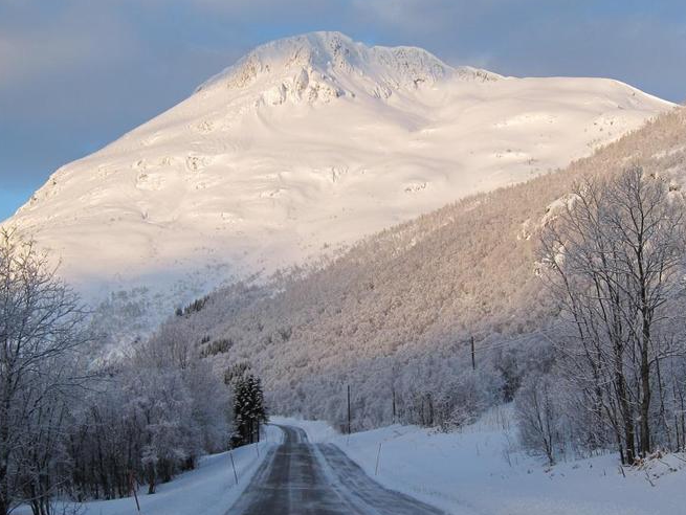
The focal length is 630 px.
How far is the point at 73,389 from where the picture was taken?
69.9ft

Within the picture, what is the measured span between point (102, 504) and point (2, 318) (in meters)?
20.6

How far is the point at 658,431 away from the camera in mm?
23898

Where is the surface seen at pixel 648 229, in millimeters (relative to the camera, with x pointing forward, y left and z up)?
(18251, -9100, 817)

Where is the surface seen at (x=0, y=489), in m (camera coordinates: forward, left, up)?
(18.15, 9.62, -6.58)

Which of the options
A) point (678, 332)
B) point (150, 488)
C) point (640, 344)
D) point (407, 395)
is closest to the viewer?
point (640, 344)

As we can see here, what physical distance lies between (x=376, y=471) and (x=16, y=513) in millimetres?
17495

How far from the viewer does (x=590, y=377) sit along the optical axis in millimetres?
20207

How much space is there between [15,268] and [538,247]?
56.5ft

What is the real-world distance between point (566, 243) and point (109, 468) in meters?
45.6

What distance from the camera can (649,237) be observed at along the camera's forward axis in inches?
725

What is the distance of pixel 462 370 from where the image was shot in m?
58.7

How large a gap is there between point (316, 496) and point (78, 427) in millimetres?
21913

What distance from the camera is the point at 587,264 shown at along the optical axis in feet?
63.5

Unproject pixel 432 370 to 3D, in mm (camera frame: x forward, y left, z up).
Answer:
(66133, -9553, -12074)

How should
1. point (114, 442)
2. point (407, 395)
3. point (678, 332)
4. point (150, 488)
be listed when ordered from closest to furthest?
point (678, 332) → point (150, 488) → point (114, 442) → point (407, 395)

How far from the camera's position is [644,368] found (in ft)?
56.8

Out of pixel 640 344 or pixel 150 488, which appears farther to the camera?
pixel 150 488

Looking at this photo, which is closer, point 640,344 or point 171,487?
point 640,344

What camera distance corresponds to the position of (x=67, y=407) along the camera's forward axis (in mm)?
25286

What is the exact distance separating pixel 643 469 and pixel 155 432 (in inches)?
1586

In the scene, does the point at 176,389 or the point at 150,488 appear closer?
the point at 150,488

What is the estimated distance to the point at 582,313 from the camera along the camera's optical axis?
2031cm
